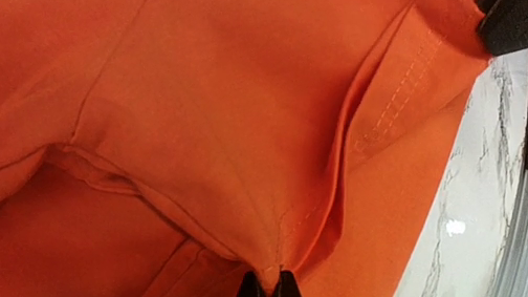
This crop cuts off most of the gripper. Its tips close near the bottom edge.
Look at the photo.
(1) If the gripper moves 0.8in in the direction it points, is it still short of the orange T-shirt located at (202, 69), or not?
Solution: yep
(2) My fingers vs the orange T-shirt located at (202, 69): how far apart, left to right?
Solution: left: 2.3cm
